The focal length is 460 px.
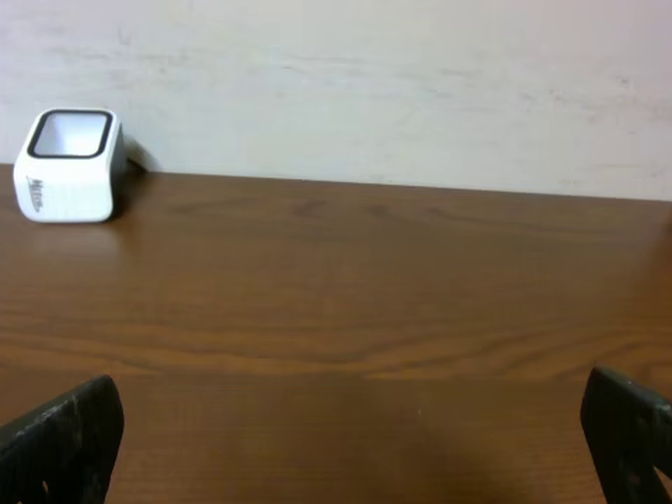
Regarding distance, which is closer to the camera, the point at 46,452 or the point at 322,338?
the point at 46,452

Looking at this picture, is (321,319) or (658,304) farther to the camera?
(658,304)

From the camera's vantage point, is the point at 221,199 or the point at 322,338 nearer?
the point at 322,338

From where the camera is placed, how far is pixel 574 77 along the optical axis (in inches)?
22.17

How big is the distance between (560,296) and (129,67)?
21.14 inches

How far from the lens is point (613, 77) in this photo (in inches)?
22.21

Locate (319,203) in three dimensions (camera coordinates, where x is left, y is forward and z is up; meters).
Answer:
(0.019, 0.557, 0.059)

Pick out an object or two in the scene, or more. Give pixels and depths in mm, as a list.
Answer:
- scanner (72, 165): 452 mm

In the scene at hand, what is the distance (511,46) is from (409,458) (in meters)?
0.491

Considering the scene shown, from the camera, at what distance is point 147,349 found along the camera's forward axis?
0.330 meters

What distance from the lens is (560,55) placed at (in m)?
0.549

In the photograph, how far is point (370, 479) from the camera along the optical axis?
0.255 m

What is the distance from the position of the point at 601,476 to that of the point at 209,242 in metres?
0.418

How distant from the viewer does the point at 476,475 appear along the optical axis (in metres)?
0.261

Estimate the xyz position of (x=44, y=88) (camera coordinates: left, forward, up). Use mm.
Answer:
(349, 544, 196)

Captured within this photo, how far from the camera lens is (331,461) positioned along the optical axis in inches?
10.36

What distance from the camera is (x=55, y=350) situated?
322mm

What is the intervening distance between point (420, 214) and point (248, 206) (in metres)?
0.206
